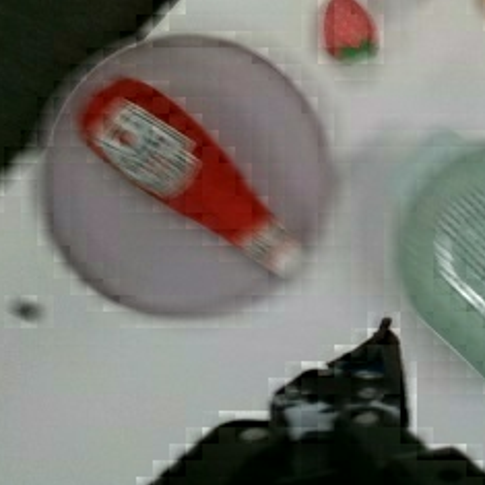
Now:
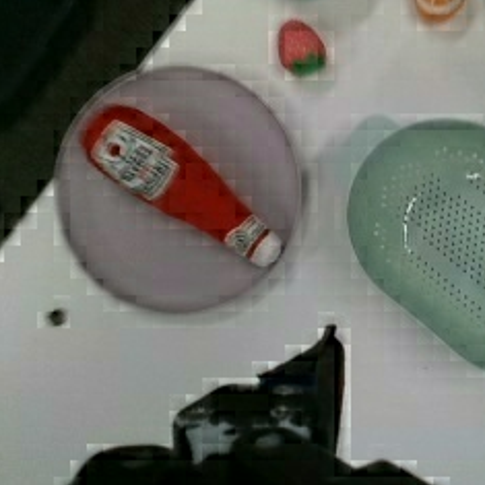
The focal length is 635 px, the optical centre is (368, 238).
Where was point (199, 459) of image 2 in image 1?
on the gripper
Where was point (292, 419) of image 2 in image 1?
on the gripper
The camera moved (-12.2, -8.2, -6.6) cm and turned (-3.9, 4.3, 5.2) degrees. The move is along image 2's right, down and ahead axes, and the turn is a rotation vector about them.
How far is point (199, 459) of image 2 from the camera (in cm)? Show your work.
In image 1: it moves with the camera, so can't triangulate
Depth ≈ 9.9 cm
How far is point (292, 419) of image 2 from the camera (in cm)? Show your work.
In image 1: it moves with the camera, so can't triangulate
Depth ≈ 11.0 cm
